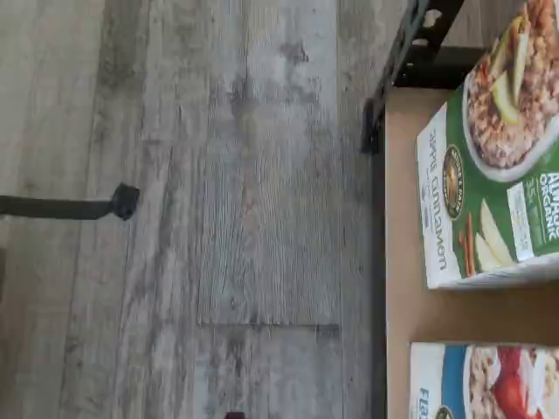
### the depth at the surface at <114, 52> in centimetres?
53.2 centimetres

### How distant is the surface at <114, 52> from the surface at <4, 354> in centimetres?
30.5 centimetres

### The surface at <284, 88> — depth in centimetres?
53.0 centimetres

